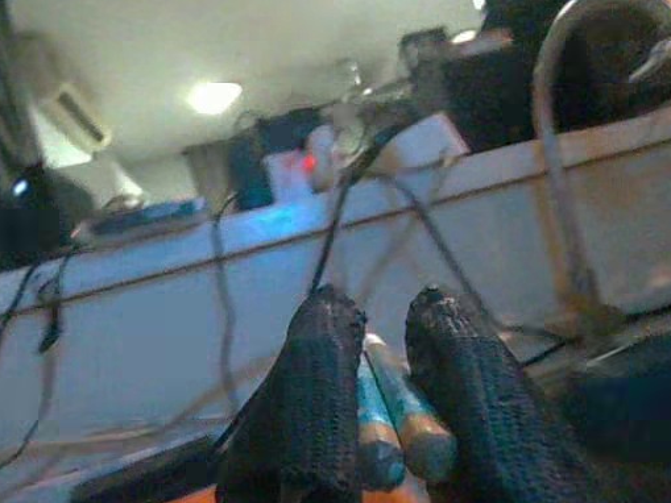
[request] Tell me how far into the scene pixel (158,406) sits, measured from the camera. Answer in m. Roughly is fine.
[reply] 0.51 m.
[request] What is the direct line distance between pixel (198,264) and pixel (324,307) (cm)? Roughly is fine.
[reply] 45 cm.
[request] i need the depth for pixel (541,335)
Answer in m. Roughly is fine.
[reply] 0.57 m.
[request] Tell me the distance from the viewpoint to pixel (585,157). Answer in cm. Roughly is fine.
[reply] 58 cm.
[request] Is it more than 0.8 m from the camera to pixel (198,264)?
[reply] No.
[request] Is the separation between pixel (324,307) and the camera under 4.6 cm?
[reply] No.
